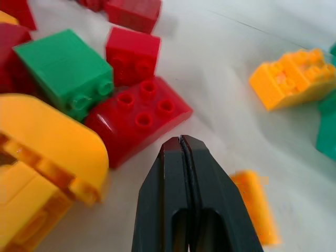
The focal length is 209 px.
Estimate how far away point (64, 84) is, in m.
0.10
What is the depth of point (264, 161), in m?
0.14
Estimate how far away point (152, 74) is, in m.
0.13
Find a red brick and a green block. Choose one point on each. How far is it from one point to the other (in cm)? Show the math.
Red brick: pixel (137, 118), depth: about 10.7 cm
Green block: pixel (65, 65), depth: about 10.1 cm
Offset in the image plane: about 4.3 cm
Depth offset = 10.7 - 10.1 = 0.6 cm
Total distance = sqrt(offset in the image plane^2 + depth offset^2) = sqrt(4.3^2 + 0.6^2) = 4.3 cm
